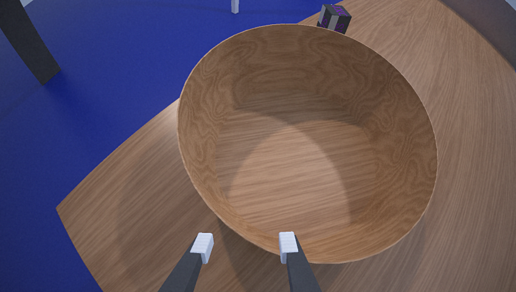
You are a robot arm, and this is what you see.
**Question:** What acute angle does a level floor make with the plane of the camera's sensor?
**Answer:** 27 deg

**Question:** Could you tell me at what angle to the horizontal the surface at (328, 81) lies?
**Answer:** 70 deg

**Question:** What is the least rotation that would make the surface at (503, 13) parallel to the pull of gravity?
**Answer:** 0 deg

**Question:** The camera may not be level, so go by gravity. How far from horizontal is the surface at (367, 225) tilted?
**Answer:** 71 deg

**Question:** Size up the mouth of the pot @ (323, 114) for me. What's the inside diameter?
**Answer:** 9 inches

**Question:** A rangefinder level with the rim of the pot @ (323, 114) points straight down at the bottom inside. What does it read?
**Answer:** 4 inches

